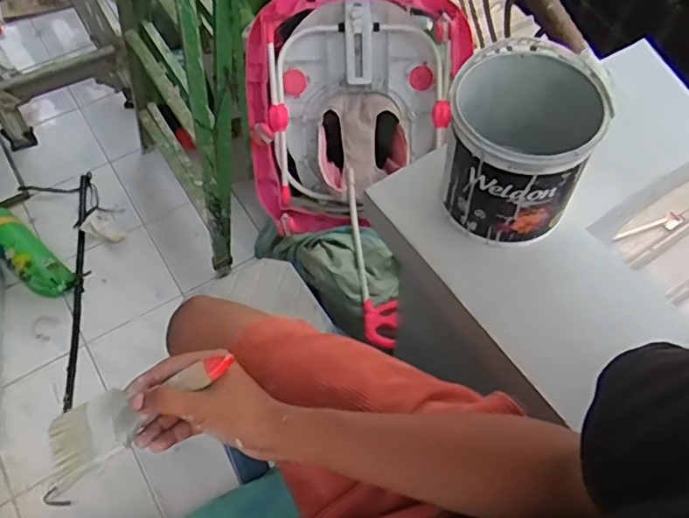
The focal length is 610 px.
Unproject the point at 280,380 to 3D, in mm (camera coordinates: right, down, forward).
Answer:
(-62, 117, 591)

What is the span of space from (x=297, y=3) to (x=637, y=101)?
877 mm

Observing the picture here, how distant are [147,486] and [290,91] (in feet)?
3.517

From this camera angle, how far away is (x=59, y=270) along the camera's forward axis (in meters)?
1.801

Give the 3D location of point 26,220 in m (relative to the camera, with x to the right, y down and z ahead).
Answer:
(-0.997, -0.122, 1.914)

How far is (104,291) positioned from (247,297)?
27.04 inches

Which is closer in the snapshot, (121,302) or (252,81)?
(252,81)

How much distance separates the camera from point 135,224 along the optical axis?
1.927 meters

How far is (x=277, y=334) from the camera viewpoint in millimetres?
620

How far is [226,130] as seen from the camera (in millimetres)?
1504

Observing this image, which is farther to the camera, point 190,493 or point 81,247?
point 81,247

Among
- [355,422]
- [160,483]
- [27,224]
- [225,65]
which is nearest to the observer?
[355,422]

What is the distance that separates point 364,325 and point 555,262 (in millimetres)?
721

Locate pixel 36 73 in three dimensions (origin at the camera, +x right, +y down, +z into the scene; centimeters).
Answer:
(-97.6, -58.8, 193.1)

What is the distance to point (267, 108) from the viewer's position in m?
1.592

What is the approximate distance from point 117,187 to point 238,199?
1.452 feet

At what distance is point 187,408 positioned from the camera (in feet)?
1.631

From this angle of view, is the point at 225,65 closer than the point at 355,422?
No

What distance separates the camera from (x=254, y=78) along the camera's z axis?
157.0 centimetres

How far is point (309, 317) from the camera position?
1.245m

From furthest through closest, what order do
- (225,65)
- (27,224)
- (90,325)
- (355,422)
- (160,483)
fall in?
(27,224)
(90,325)
(160,483)
(225,65)
(355,422)

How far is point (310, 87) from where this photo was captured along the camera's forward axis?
5.219 ft

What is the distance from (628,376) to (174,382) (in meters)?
0.352
